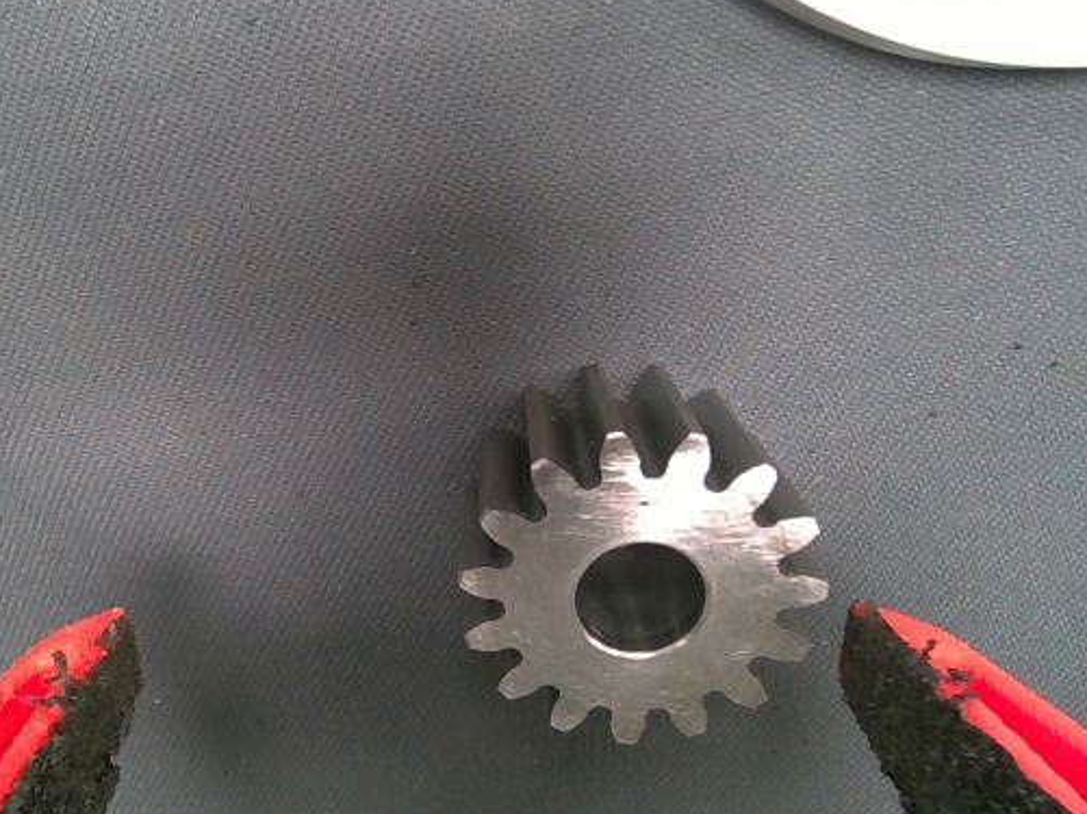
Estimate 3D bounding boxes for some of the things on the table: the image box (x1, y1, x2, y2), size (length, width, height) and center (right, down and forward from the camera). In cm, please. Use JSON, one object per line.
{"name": "metal gear", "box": [460, 367, 827, 742], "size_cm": [3.9, 3.7, 2.7], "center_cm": [1.0, 1.6, 10.5]}

